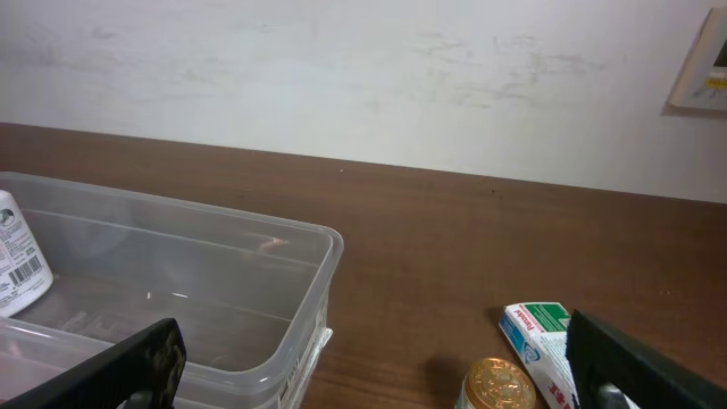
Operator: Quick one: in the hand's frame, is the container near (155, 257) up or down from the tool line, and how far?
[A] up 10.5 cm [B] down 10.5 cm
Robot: B
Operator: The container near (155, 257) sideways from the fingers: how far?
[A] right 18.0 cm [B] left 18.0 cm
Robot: B
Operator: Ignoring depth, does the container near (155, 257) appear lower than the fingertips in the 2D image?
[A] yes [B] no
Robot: B
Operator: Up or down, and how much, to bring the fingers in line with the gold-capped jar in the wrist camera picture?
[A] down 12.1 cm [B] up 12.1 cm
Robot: A
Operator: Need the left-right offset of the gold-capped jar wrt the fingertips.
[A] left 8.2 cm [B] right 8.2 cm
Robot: B
